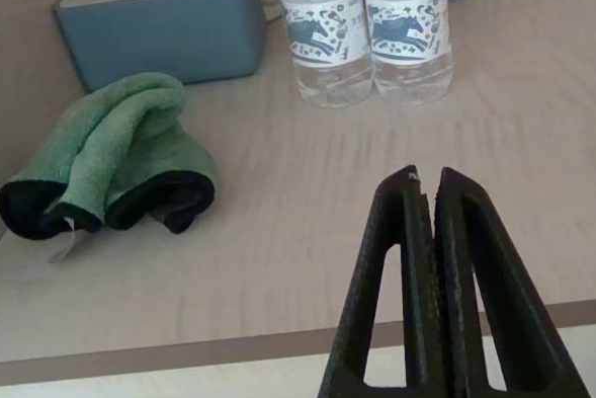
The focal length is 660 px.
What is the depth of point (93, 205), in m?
0.408
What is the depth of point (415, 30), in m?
0.493
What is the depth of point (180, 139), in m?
0.463
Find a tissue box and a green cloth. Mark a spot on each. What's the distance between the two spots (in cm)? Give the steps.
Tissue box: at (162, 15), depth: about 56.0 cm
Green cloth: at (117, 169), depth: about 42.2 cm
Gap in the image plane: about 14.1 cm
Depth gap = 56.0 - 42.2 = 13.8 cm
Straight-line distance = sqrt(gap in the image plane^2 + depth gap^2) = sqrt(14.1^2 + 13.8^2) = 19.7 cm
